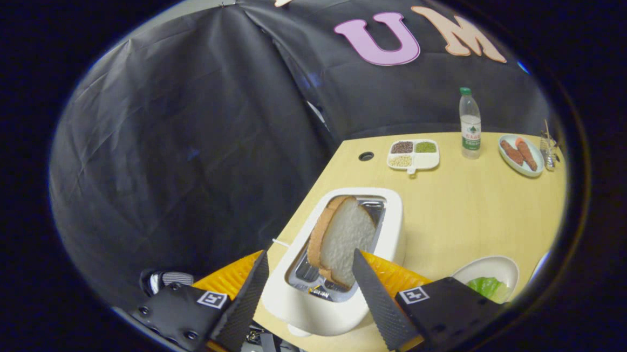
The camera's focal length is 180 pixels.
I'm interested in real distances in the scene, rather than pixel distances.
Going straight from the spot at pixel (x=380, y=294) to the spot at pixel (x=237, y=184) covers 67.2 centimetres.
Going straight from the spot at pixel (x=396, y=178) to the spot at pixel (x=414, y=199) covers 10.6 centimetres.
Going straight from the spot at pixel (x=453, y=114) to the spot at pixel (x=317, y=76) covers 64.8 centimetres.
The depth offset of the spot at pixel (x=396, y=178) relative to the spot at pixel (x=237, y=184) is -19.2 centimetres.
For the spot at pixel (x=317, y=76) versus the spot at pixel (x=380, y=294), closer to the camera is the spot at pixel (x=380, y=294).
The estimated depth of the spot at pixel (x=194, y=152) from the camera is 52.7 centimetres.
